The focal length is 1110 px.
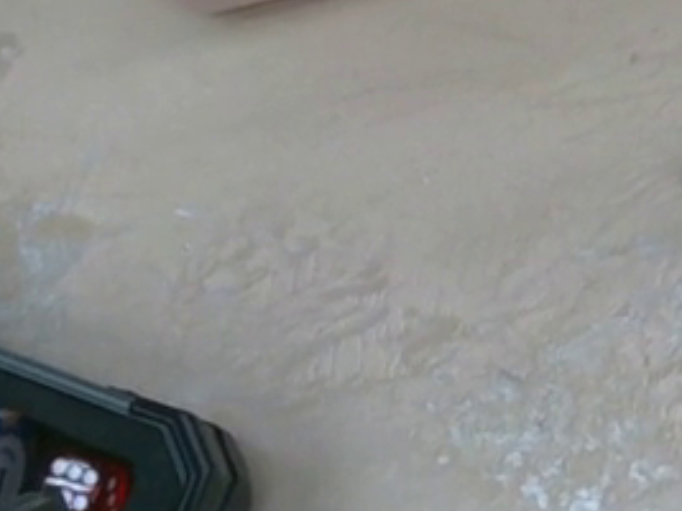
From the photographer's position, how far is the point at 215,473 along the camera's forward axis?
0.956 feet

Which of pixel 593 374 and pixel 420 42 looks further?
pixel 420 42

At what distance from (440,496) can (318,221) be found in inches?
3.79

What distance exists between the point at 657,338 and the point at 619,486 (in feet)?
0.146

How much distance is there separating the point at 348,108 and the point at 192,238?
6.7 cm

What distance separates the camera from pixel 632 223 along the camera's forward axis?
333 millimetres

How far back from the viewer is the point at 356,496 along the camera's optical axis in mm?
327

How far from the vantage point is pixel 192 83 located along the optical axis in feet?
1.271

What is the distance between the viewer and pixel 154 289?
365 mm

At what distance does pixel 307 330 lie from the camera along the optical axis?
348 millimetres

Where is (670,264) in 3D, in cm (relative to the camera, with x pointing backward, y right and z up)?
(-32.6, 9.9, -0.3)

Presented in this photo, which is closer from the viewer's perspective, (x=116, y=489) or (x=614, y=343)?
(x=116, y=489)

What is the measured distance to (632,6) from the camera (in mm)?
356

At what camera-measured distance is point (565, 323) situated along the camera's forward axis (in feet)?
1.078

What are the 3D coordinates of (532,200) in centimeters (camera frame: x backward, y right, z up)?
(-34.3, 6.0, 1.7)

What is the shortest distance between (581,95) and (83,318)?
177 mm

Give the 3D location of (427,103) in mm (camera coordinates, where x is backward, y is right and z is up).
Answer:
(-363, 29, 50)

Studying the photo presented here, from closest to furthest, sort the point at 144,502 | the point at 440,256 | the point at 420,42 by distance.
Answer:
the point at 144,502, the point at 440,256, the point at 420,42

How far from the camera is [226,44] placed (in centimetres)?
38.9

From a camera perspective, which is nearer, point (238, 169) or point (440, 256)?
point (440, 256)

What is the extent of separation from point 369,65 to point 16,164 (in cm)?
12.9

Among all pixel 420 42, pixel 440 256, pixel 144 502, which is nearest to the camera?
pixel 144 502

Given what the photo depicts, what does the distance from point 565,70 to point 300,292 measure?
11.1 cm
